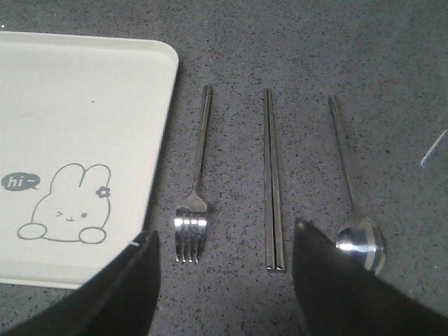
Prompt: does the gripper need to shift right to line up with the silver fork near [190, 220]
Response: No

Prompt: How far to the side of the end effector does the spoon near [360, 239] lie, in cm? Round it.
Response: right: 10

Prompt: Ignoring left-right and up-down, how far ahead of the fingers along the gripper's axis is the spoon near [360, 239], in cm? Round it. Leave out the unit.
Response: 13

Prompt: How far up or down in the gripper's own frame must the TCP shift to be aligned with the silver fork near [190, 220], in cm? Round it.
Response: down: 7

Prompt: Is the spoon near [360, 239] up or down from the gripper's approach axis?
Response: down

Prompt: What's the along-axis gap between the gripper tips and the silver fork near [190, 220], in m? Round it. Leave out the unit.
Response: 0.14

